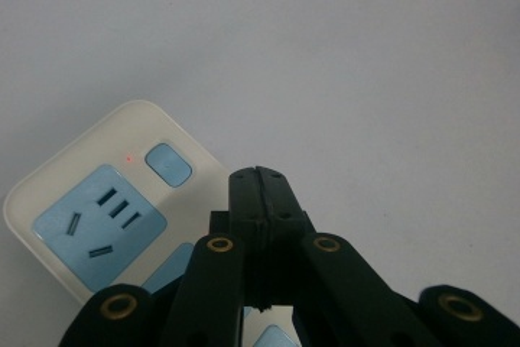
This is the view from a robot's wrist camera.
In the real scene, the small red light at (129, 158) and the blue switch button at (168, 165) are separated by 0.015 m, point to point.
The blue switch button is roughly 0.011 m across.
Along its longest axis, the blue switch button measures 0.018 m.
